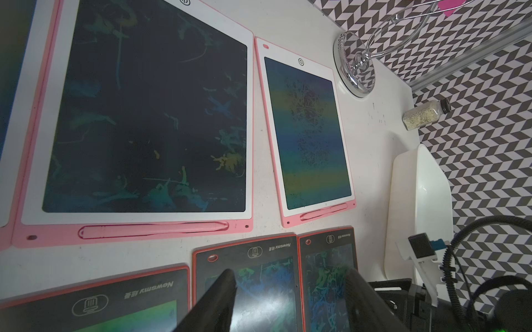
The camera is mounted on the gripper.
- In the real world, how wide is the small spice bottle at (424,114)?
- 5.8 centimeters, roughly.
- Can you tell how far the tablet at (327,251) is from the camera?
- Maybe 32.4 centimeters.
